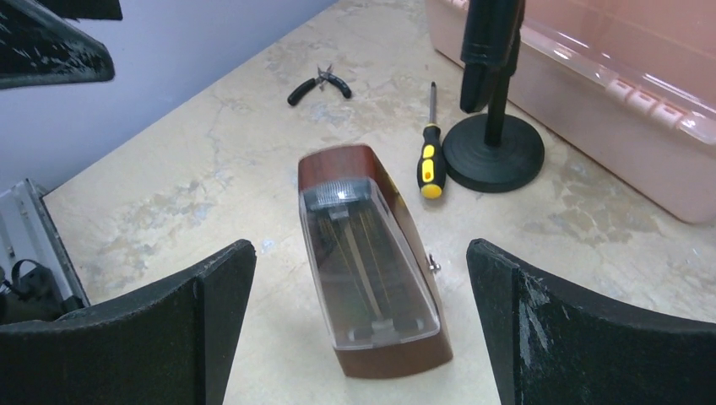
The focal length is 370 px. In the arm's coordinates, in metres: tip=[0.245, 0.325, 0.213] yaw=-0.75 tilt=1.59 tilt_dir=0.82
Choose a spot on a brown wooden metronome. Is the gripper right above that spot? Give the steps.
Brown wooden metronome: at (379, 299)
Where the gripper would land: (403, 356)
Gap right in the picture ≈ -0.005 m
Gap up in the picture ≈ 0.011 m
Picture right, in the arm's axes = (cos(yaw), sin(yaw)) = (cos(-0.75), sin(-0.75)) = (0.732, -0.682)
Picture up, in the arm's axes = (-sin(yaw), cos(yaw)) = (0.682, 0.732)
Move = gap right × picture right + gap up × picture up = -0.005 × (0.732, -0.682) + 0.011 × (0.682, 0.732) = (0.004, 0.011) m
Target = tip + move = (0.245, 0.325) + (0.004, 0.011) = (0.249, 0.336) m
Distance to move = √(0.004² + 0.011²) = 0.012 m
Lined up (within 0.02 m)? 0.012 < 0.02, so yes
